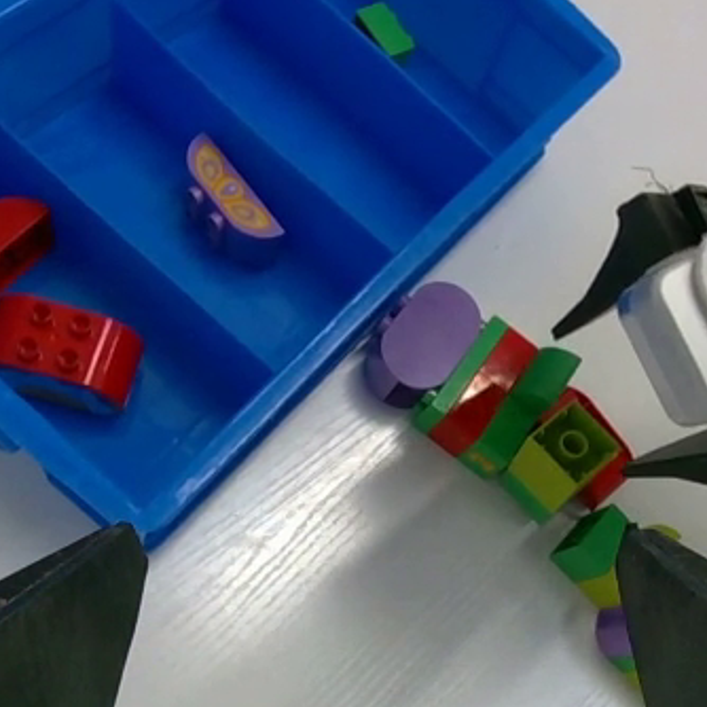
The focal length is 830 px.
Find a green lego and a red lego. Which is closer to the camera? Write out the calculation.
Green lego: at (375, 20), depth ≈ 45.1 cm
Red lego: at (75, 358), depth ≈ 33.8 cm
Comparison: 33.8 < 45.1
Closer to the camera: red lego
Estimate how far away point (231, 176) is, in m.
0.39
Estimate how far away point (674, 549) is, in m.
0.13
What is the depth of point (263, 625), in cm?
37.2
